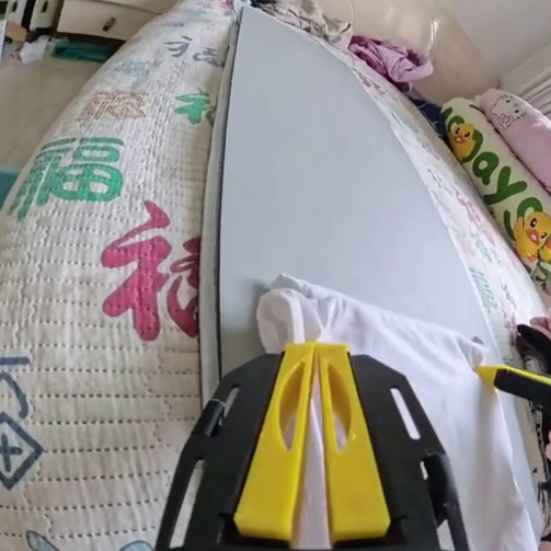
**Question:** In this picture, how far from the camera is the spot at pixel 517,259? Tell me briefly.
**Answer:** It's 131.7 centimetres away.

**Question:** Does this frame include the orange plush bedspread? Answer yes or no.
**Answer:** no

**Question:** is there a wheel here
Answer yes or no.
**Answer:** no

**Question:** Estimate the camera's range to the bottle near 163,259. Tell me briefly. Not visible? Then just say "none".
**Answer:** none

**Question:** grey board visible? Answer yes or no.
**Answer:** yes

**Question:** At which pixel can you see a quilted bedspread, and how far away, in centimeters? Not visible? Then just say "none".
**Answer:** 84,286, 21.5 centimetres

**Question:** Tell me the distance from the viewpoint to the spot at pixel 92,125. Tell me briefly.
**Answer:** It's about 32.7 centimetres away.

